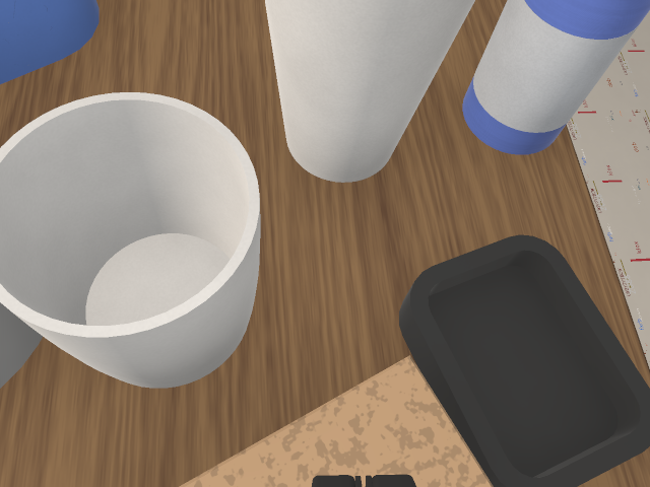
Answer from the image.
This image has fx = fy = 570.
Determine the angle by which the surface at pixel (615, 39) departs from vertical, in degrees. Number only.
1
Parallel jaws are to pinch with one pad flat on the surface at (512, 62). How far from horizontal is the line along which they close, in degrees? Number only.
0
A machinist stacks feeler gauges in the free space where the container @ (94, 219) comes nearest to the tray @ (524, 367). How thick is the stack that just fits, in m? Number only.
0.049
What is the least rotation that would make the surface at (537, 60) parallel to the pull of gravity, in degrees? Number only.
0
